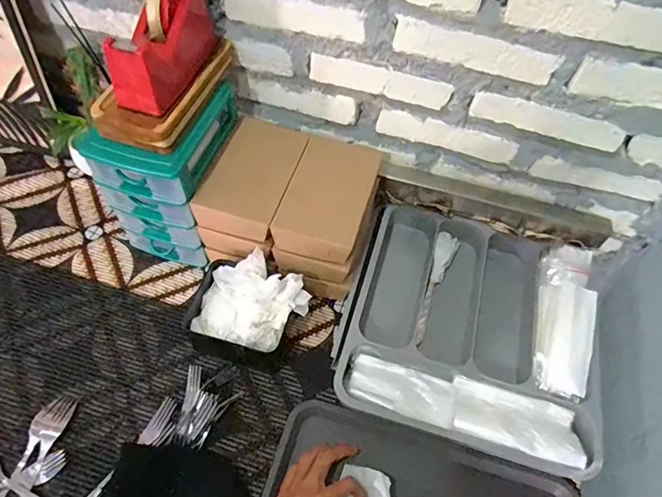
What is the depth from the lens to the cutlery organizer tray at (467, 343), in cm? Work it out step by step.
Edge pixels: (336, 331), (602, 418)
True size across the view ≈ 39.8 cm
Apparent size = √((602 − 336)² + (418 − 331)²) = 280 px
Focal length ≈ 450 px
Depth = focal length × true size ÷ apparent size = 450 × 39.8 ÷ 280 = 64.0 cm
